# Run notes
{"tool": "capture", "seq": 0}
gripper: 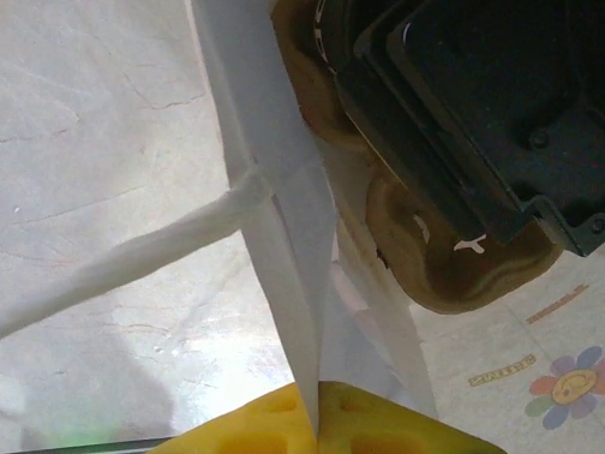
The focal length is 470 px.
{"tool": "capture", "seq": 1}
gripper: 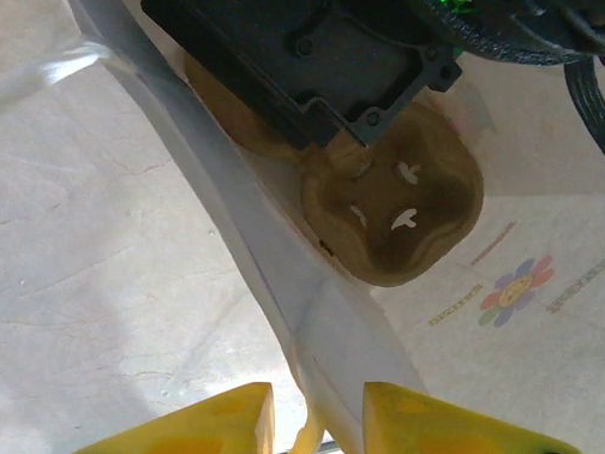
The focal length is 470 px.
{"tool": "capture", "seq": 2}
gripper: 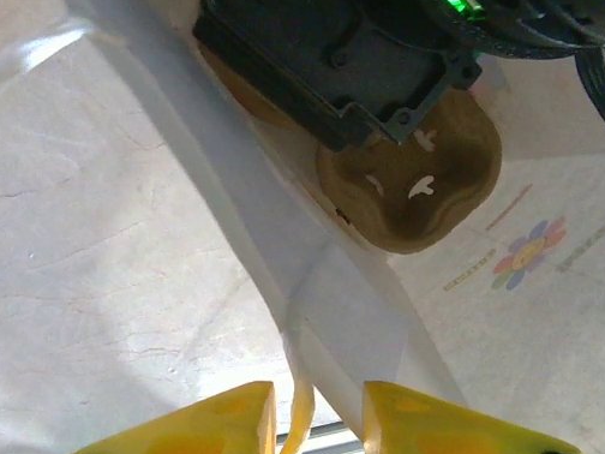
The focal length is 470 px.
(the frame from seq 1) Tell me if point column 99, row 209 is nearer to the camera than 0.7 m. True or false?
true
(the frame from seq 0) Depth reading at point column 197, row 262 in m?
0.319
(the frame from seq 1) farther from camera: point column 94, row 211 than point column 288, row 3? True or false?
true
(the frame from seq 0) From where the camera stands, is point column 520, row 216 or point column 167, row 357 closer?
point column 520, row 216
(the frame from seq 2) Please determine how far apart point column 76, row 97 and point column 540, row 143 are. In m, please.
0.330
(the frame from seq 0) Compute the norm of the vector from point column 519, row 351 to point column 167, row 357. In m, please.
0.256
